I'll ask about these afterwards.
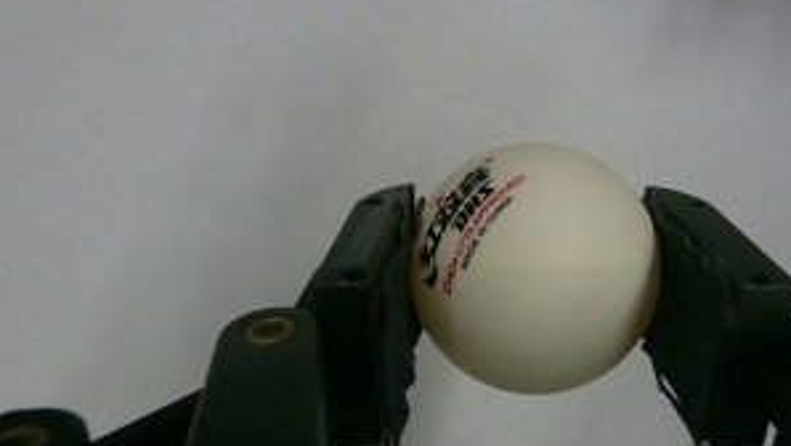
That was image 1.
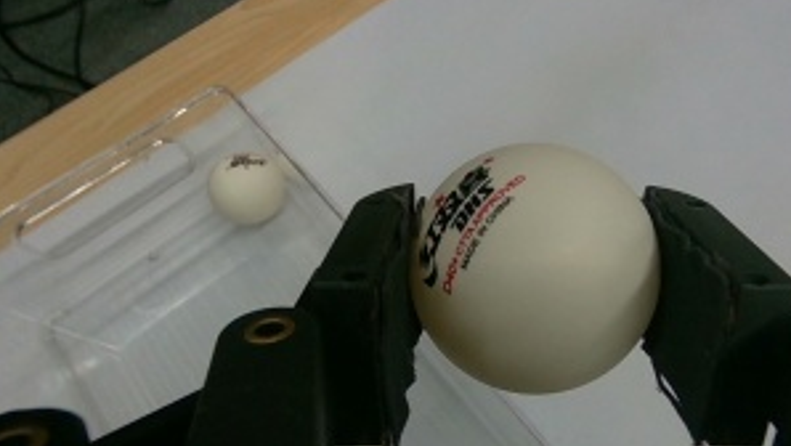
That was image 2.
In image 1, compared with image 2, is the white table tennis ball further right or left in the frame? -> right
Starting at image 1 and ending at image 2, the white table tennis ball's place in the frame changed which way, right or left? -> left
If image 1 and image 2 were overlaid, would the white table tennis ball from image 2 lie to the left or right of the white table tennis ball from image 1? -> left
